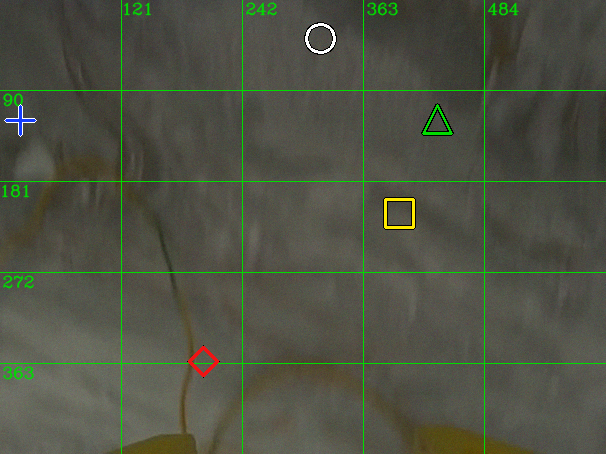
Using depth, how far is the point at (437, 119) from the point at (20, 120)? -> Approx. 180 mm.
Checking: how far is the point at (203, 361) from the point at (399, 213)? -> Approx. 94 mm.
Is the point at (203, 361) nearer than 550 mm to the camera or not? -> Yes.
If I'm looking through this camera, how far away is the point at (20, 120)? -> Approx. 283 mm.
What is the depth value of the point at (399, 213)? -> Approx. 242 mm.
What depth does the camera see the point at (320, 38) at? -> Approx. 260 mm.
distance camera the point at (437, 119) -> Approx. 245 mm.
